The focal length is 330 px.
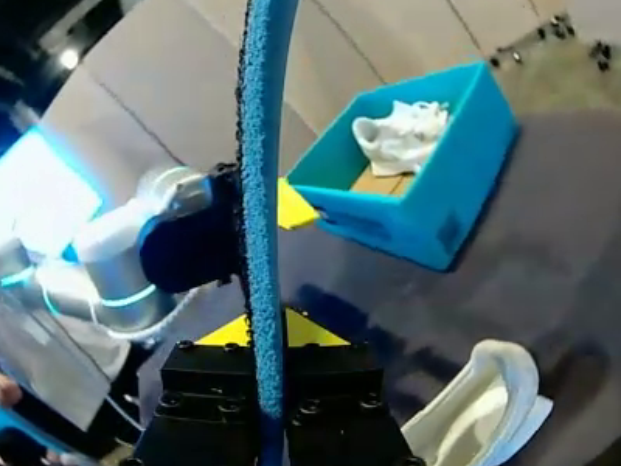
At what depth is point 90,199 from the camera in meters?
1.51

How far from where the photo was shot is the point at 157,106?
154.9 cm

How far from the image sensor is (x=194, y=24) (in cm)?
143.2

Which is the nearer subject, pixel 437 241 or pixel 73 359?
pixel 437 241

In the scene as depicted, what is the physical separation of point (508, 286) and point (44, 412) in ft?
9.50

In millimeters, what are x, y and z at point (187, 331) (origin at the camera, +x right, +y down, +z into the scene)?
(-327, 278, 822)

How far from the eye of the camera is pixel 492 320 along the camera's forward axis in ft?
1.08

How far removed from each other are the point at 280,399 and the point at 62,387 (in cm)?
114.3

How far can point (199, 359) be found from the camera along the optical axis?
0.08 metres

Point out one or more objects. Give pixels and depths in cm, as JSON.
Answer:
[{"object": "shoe", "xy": [477, 413], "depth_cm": 24.2}, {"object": "insole", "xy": [260, 87], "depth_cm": 5.8}]

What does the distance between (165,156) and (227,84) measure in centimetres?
53.2

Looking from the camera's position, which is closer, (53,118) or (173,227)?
(173,227)

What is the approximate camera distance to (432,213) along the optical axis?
388mm

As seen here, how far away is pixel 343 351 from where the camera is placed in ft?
0.29

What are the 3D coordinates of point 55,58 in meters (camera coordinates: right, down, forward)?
(-4.166, -2.765, 3.565)

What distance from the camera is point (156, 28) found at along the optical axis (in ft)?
4.53

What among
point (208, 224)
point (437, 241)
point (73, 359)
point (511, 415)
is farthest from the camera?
point (73, 359)

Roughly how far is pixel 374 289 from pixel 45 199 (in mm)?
1725
